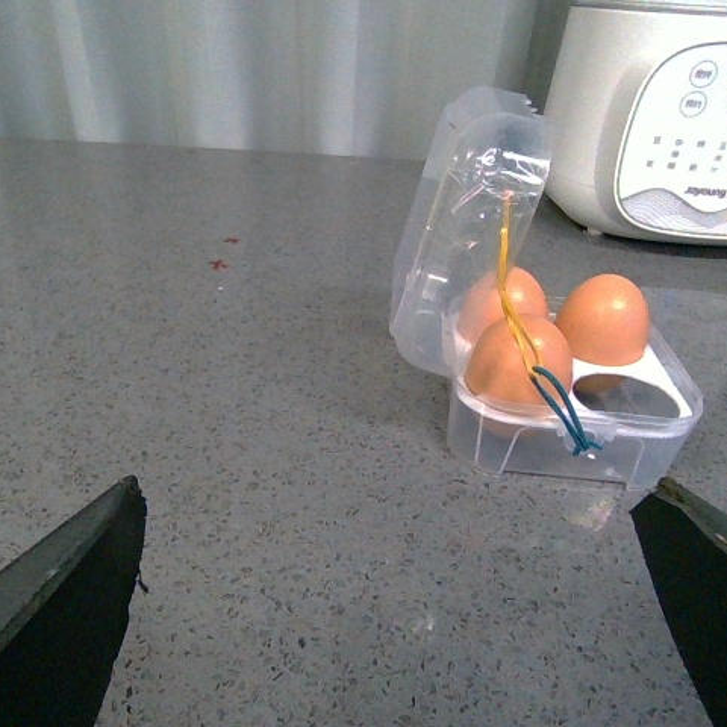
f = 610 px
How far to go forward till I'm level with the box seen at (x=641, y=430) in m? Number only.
0.109
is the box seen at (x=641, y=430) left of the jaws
No.
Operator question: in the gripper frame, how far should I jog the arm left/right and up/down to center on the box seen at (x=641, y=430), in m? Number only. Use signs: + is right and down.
(0.107, 0.064)
